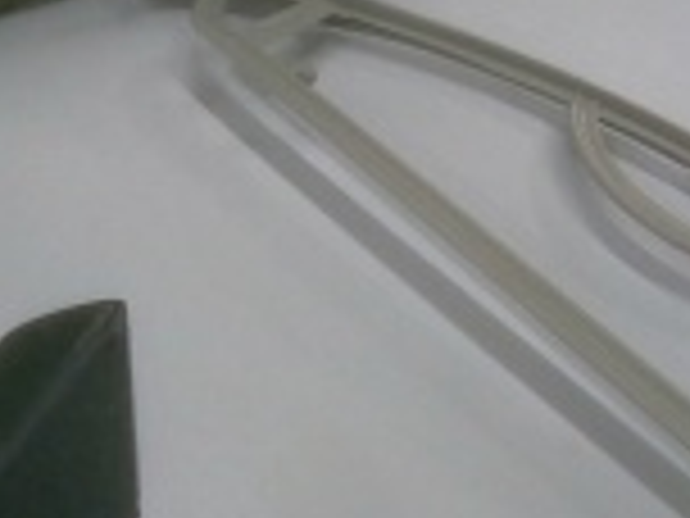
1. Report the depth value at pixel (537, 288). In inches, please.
10.7
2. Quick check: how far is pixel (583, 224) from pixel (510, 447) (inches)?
3.5
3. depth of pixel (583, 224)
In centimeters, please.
29.5
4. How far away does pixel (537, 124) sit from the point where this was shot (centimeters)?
33.2
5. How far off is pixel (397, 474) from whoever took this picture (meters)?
0.227
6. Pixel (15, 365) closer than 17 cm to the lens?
Yes.
